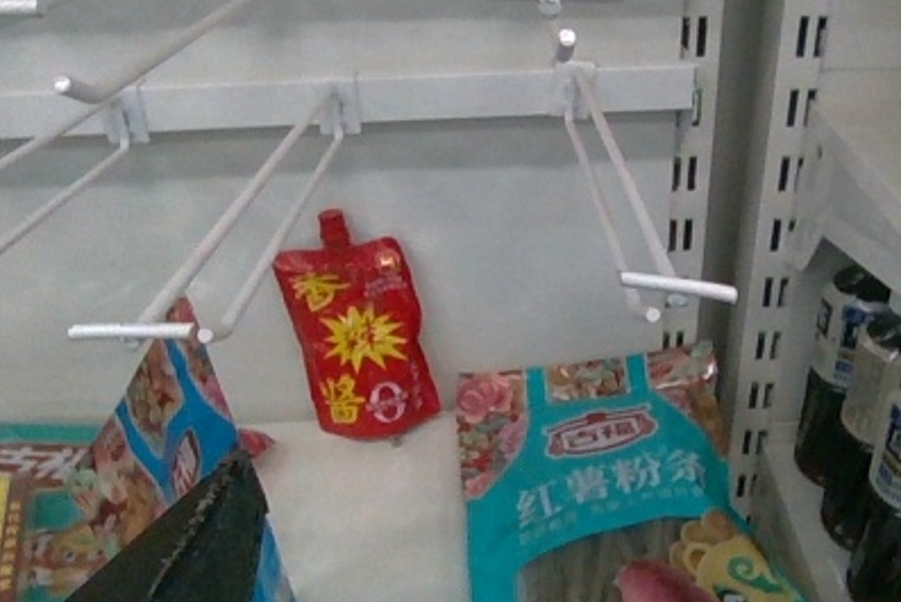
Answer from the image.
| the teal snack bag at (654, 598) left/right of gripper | Right |
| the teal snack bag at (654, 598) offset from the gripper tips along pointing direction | 26.9 cm |
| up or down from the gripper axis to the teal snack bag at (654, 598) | Down |
